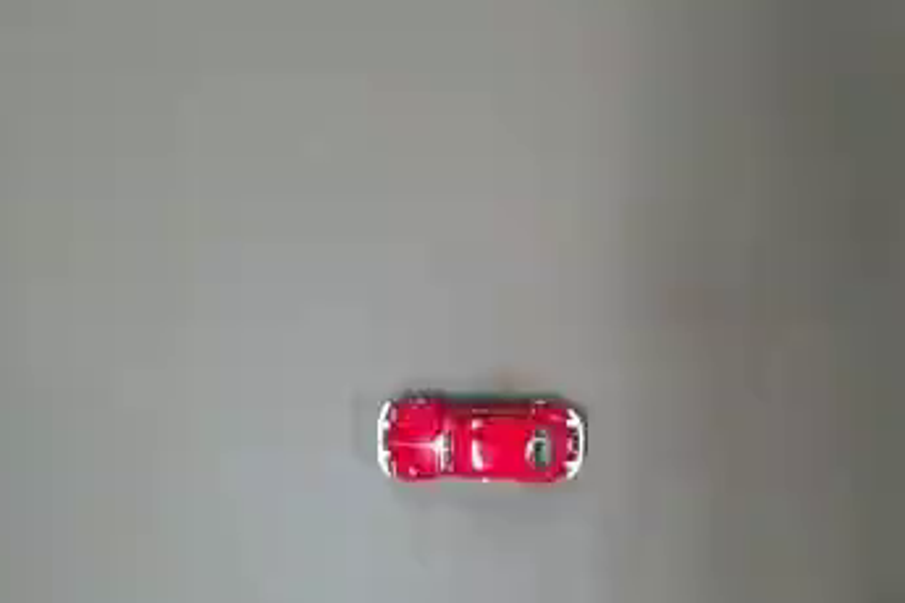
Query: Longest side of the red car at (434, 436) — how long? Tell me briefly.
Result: close to 11.6 cm
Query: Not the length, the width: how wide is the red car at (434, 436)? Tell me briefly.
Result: Somewhere near 4.6 cm.
